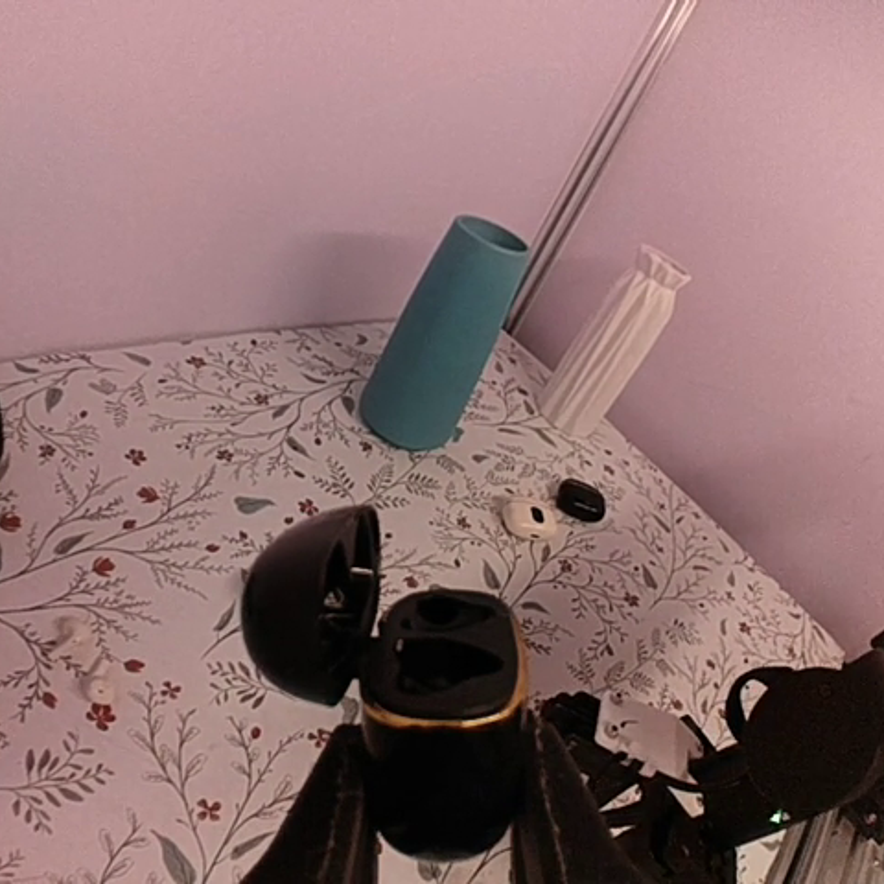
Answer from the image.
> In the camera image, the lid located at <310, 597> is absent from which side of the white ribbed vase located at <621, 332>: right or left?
right
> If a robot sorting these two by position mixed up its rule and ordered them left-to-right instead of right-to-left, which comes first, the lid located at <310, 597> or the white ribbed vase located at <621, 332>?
the lid
